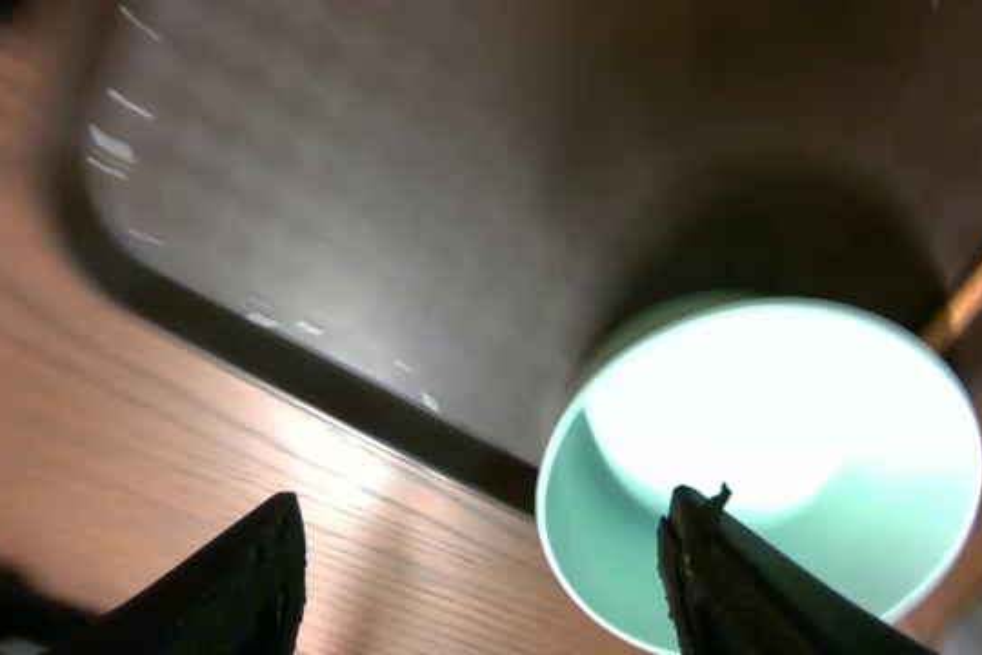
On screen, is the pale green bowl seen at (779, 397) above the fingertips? yes
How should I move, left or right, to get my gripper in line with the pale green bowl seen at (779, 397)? right
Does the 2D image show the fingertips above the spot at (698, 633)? yes
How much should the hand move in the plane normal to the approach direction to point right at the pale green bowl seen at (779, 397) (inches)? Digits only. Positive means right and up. 4.1, -1.4
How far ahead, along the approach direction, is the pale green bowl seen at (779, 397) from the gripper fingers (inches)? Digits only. 4.0
